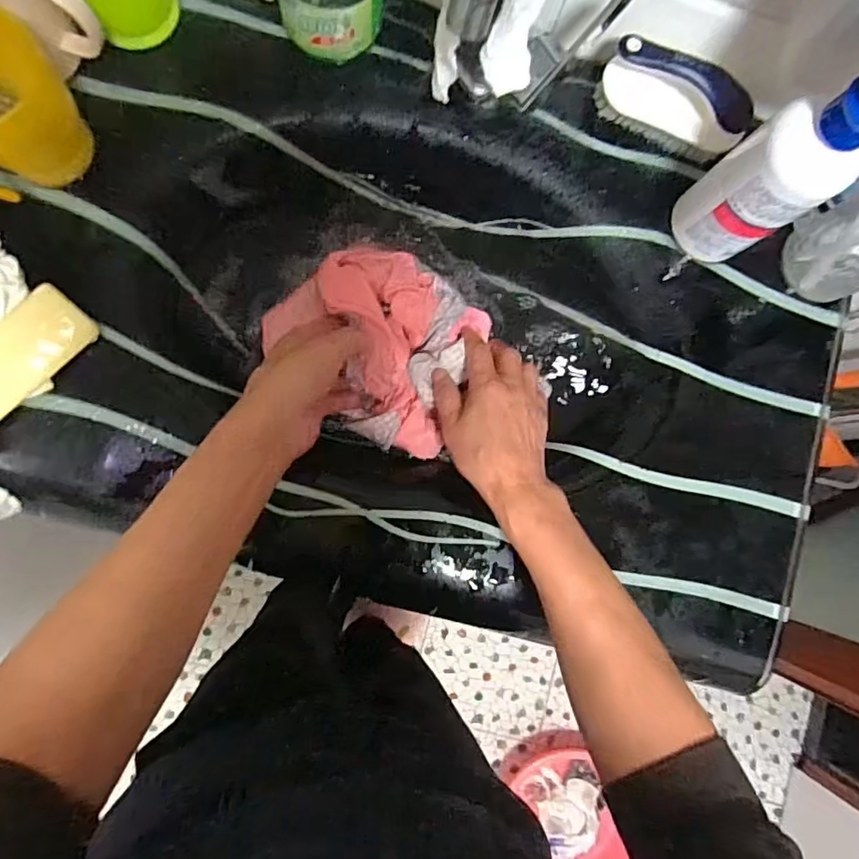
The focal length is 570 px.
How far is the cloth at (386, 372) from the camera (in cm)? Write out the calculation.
Edges: (265, 314), (441, 451)
Real span across the line of sight ≈ 19.9 cm
Span in the image = sqrt((441 - 265)^2 + (451 - 314)^2) = 223 px
Distance from the camera = focal length * real span / span in the image = 570 * 19.9 / 223 = 50.9 cm
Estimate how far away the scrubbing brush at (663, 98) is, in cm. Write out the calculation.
Edges: (604, 67), (750, 129)
Real span across the line of sight ≈ 13.9 cm
Span in the image = sqrt((750 - 604)^2 + (129 - 67)^2) = 159 px
Distance from the camera = focal length * real span / span in the image = 570 * 13.9 / 159 = 49.8 cm
